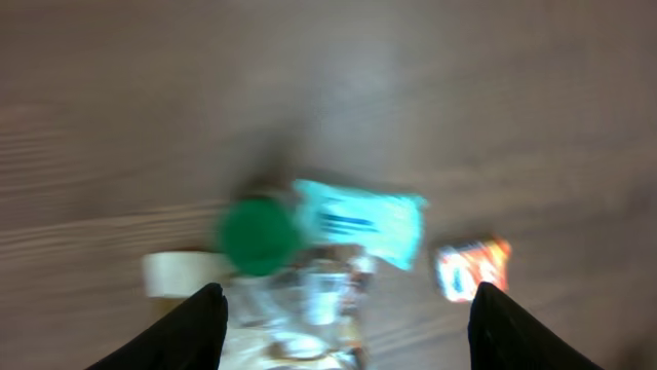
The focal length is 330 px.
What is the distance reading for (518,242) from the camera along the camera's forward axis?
35.7cm

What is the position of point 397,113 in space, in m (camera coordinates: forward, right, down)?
(0.332, 0.068, -0.072)

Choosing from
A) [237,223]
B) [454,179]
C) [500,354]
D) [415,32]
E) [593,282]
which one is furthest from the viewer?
[593,282]

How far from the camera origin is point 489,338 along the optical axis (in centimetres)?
8.5

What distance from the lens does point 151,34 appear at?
31.0cm

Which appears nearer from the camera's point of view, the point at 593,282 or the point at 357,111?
the point at 357,111

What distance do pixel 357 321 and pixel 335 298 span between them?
0.064m

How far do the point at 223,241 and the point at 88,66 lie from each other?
0.719 feet

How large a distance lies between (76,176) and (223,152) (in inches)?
5.71

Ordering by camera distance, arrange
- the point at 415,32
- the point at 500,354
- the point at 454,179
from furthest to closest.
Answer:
the point at 454,179 > the point at 415,32 > the point at 500,354

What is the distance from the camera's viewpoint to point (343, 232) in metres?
0.316

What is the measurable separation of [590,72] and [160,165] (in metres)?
0.443

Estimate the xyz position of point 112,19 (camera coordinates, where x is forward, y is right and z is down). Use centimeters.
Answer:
(30.6, -20.1, -15.5)

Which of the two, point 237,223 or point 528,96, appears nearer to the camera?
point 237,223

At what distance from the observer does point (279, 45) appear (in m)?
0.317

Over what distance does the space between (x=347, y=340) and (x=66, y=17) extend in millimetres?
419

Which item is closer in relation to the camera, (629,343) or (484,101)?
(484,101)

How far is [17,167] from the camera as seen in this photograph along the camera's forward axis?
319 millimetres

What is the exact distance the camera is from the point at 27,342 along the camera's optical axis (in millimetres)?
343

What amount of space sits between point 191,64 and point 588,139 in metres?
0.409

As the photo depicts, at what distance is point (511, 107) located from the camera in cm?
33.7

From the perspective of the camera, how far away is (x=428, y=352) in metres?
0.370

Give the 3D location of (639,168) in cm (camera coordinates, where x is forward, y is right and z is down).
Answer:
(35.3, 33.1, -1.9)
